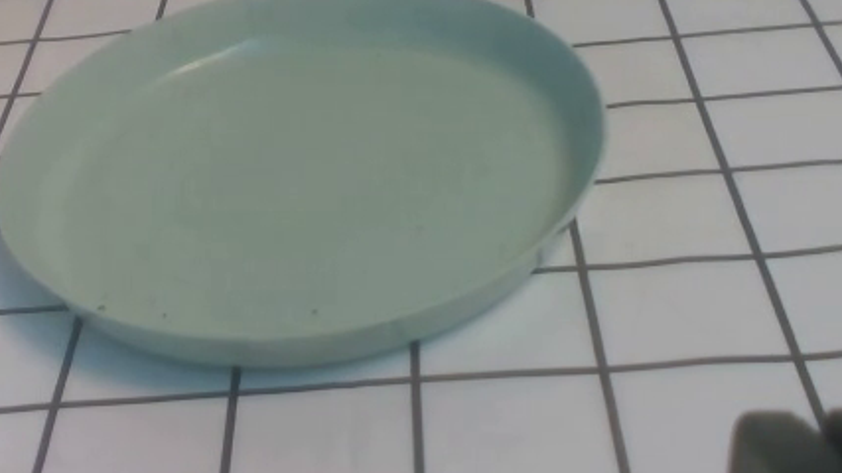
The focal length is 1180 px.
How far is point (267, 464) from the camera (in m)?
0.293
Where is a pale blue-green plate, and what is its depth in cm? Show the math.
Location: (300, 174)
Edge pixels: (1, 218), (604, 132)
Apparent span = sqrt((604 - 1)^2 + (218 - 132)^2) = 609 px
True span ≈ 18.1 cm
Distance from the camera = focal length * true span / apparent span = 1180 * 18.1 / 609 = 35.1 cm
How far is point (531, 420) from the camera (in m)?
0.297
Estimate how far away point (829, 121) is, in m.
0.383
